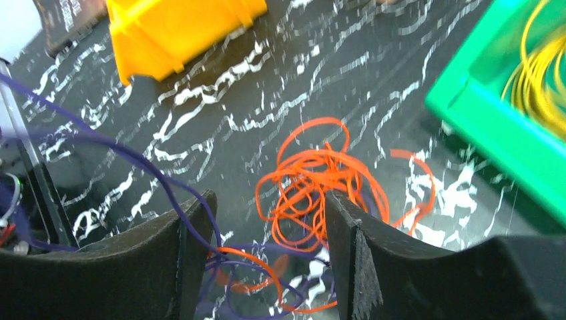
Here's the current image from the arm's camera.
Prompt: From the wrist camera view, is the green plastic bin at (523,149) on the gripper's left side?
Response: Nope.

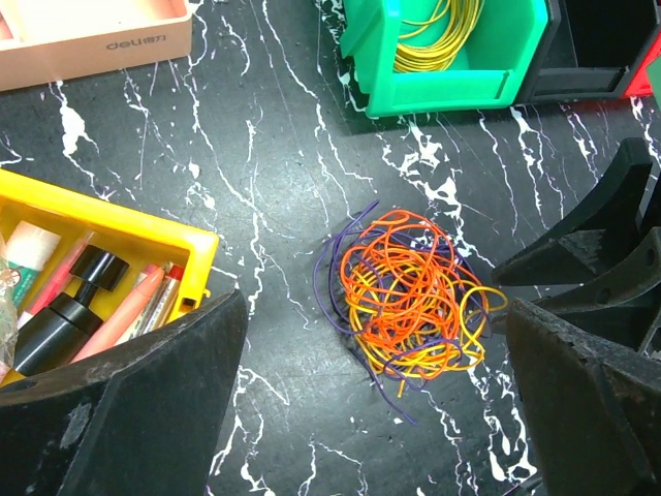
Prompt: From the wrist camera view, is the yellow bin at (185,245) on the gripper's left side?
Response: Yep.

